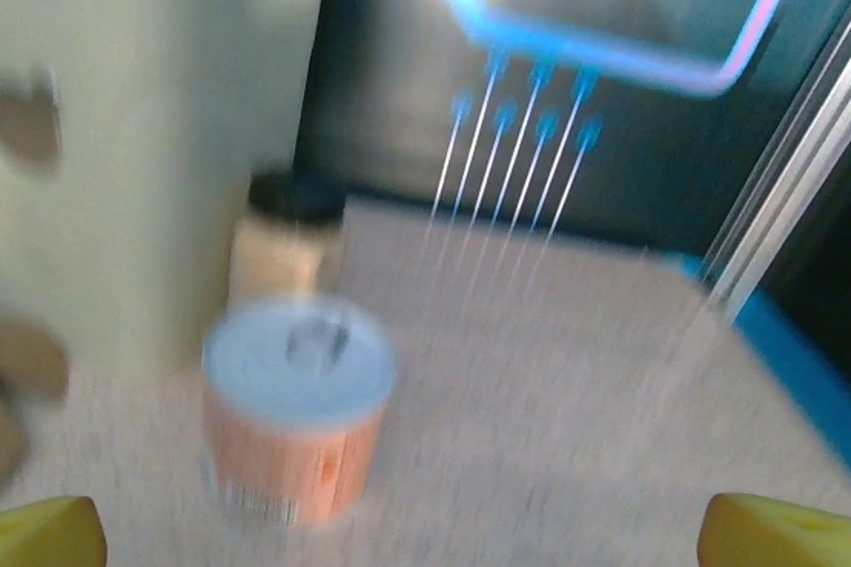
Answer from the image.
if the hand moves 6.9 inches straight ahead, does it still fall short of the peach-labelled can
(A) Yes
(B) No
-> (B) No
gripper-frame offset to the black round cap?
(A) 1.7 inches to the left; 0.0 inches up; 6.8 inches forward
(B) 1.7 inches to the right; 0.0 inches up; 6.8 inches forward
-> (A) 1.7 inches to the left; 0.0 inches up; 6.8 inches forward
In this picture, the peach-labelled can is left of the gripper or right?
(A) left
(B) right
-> (A) left
